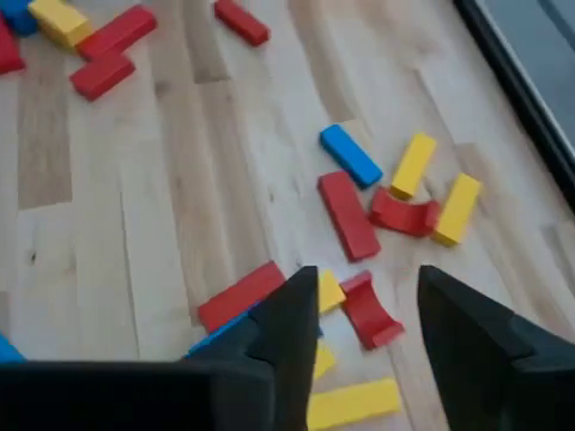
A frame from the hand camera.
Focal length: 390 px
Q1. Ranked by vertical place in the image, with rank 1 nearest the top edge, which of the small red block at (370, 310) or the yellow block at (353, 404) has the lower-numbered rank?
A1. The small red block

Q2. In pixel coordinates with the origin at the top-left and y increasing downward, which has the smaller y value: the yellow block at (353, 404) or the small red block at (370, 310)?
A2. The small red block

